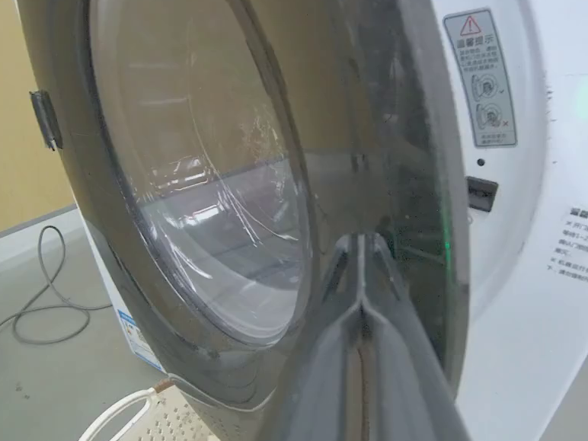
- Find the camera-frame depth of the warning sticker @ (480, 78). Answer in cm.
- 20.9 cm
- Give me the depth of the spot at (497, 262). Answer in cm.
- 24.4 cm
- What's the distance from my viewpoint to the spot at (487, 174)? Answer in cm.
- 23.1 cm
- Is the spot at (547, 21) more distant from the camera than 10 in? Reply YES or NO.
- NO
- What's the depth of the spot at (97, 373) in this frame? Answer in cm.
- 73.2 cm
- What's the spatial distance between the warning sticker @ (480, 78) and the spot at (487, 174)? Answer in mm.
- 62 mm
